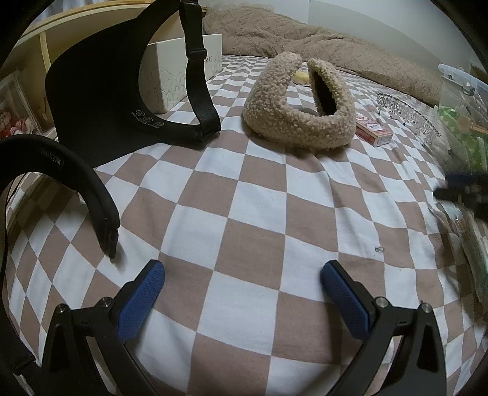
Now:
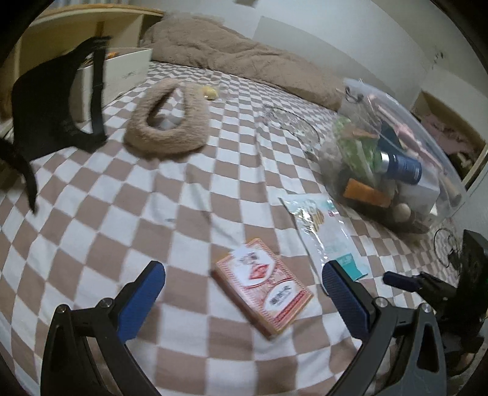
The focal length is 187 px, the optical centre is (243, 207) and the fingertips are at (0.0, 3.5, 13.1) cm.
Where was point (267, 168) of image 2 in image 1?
[413, 167]
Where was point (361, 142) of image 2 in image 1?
[483, 139]
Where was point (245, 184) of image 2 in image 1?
[412, 184]
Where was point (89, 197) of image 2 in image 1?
[235, 224]
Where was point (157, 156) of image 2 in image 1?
[311, 152]
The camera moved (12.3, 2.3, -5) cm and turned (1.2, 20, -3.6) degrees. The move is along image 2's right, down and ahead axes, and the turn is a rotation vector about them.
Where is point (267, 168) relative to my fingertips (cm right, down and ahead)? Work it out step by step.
Same point in image 1: (413, 167)
Lens distortion: too large to triangulate
Estimated depth ≈ 29.0 cm
Right of the camera ≈ 3.8 cm
Down from the camera ≈ -6.2 cm
Offset = (right, down, depth) − fingertips = (3.8, -6.2, 29.0) − (0.0, 3.5, 13.1) = (3.8, -9.7, 15.9) cm
Would the fingertips close on that exact spot? no
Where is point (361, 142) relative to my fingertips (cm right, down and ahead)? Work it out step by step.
Same point in image 1: (483, 139)
Lens distortion: too large to triangulate
Estimated depth ≈ 23.8 cm
Right of the camera ≈ 18.6 cm
Down from the camera ≈ -10.2 cm
Offset = (right, down, depth) − fingertips = (18.6, -10.2, 23.8) − (0.0, 3.5, 13.1) = (18.6, -13.7, 10.7) cm
Would the fingertips close on that exact spot? no
